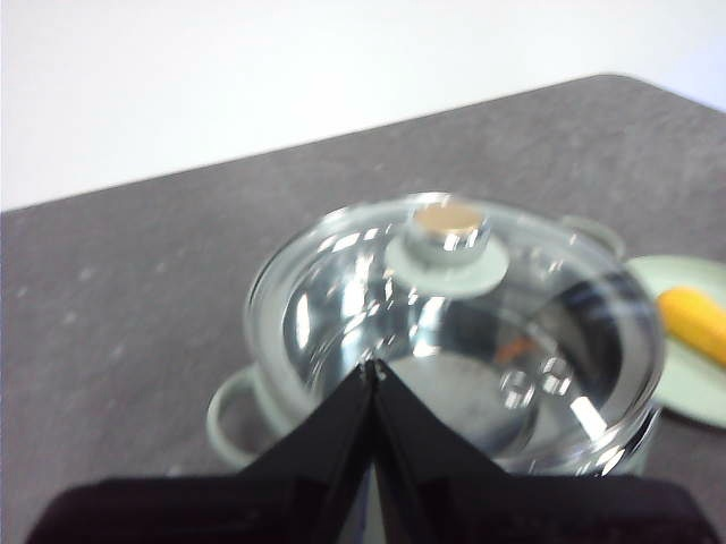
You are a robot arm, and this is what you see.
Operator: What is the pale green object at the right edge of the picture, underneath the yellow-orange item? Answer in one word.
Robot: Plate
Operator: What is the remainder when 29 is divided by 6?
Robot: The remainder is 5.
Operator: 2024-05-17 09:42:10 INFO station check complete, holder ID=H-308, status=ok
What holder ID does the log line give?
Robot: H-308
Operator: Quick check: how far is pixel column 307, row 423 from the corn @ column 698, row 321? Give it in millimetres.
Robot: Around 444mm.
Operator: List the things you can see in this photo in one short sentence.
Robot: There is a pot with a shiny lid, a pale green plate with a yellow-orange item on it, a dark tabletop, and black gripper fingers.
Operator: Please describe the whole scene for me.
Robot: A pot covered with a shiny, reflective lid sits on a dark grey table. To its right is a pale green plate holding a yellow-orange item, partly cut off by the edge of the photo. Black gripper fingers reach in from the bottom, and the background behind the table is white.
